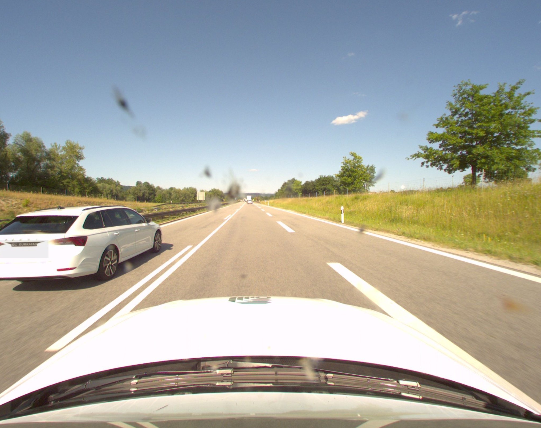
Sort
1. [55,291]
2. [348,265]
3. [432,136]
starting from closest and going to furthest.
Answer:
[55,291]
[348,265]
[432,136]

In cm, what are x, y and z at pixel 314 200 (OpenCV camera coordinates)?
(715, -233, 4517)

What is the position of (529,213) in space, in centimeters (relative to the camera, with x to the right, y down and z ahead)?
(1012, -7, 1130)

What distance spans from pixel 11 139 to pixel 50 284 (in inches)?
2703

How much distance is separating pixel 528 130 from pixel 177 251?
23738 mm

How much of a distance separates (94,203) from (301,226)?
41.5 meters

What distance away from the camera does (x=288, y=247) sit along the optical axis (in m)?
8.24

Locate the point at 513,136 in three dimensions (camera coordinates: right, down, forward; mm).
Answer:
(15553, -5020, 18092)

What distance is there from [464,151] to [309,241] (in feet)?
61.0

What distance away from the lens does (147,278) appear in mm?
5026

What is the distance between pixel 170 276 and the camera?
200 inches

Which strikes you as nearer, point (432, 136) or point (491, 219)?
point (491, 219)

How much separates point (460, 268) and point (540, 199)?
9221mm

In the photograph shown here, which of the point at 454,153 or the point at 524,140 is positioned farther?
the point at 454,153

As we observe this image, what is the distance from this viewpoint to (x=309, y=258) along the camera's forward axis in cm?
685

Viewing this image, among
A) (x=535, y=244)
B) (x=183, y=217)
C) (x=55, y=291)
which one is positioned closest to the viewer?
(x=55, y=291)

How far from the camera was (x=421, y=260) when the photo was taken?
6.66 m

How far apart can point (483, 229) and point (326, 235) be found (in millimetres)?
6663

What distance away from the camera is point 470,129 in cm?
1806

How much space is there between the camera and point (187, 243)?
904 centimetres

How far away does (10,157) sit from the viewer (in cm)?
3653

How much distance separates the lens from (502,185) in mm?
14430

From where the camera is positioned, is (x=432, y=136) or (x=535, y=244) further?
(x=432, y=136)
